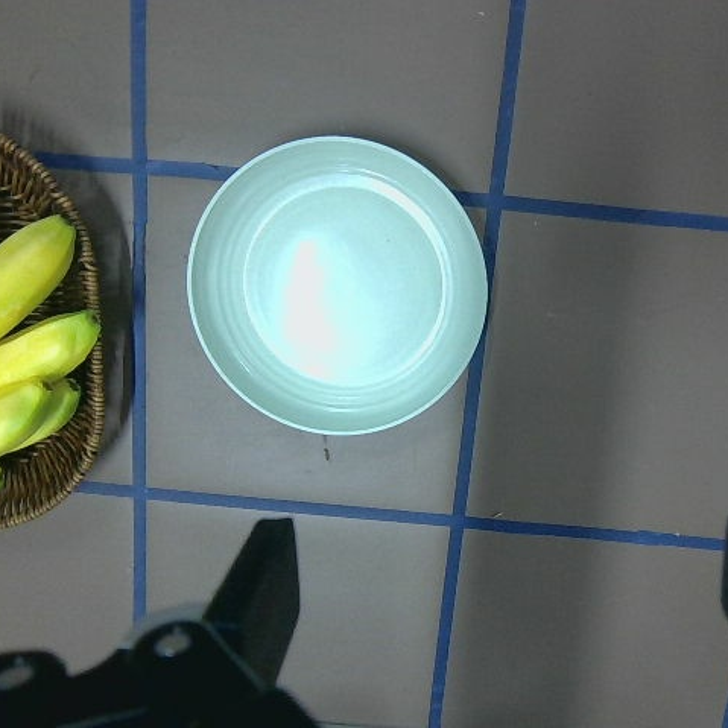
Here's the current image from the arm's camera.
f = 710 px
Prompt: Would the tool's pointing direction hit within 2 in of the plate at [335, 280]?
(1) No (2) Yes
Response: (1)

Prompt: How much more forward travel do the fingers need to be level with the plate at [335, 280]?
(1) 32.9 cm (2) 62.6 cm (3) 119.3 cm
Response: (1)

